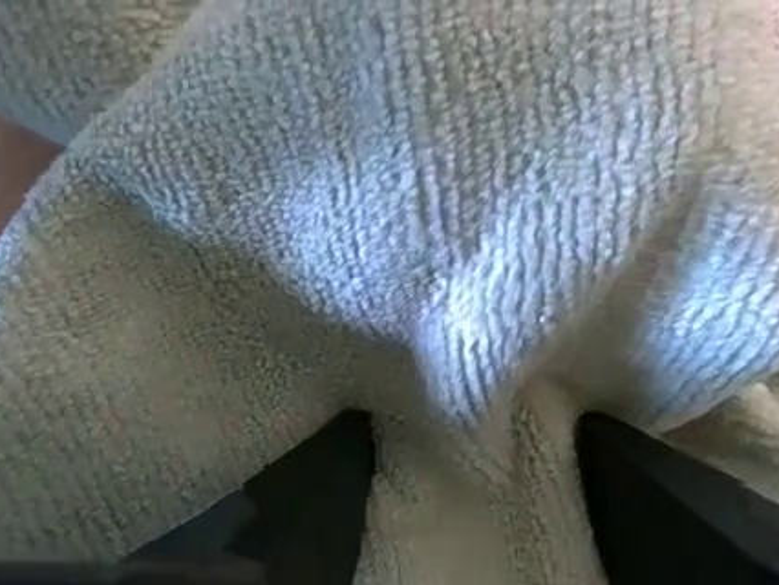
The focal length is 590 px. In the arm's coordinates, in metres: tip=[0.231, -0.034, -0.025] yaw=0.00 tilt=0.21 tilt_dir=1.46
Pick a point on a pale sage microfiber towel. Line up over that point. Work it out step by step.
Pale sage microfiber towel: pixel (474, 218)
Spot straight below the gripper: (475, 438)
Offset right in the picture ≈ -0.004 m
Offset up in the picture ≈ 0.039 m
Picture right, in the arm's axes = (cos(yaw), sin(yaw)) = (cos(0.00), sin(0.00)) = (1.000, 0.000)
Picture up, in the arm's axes = (-sin(yaw), cos(yaw)) = (0.000, 1.000)
Move = offset right × picture right + offset up × picture up = -0.004 × (1.000, 0.000) + 0.039 × (0.000, 1.000) = (-0.004, 0.039) m
Goal = tip + move = (0.231, -0.034) + (-0.004, 0.039) = (0.227, 0.005) m
Distance to move = √((-0.004)² + 0.039²) = 0.039 m
Lined up before moving (within 0.02 m)? 0.039 ≥ 0.02, so no
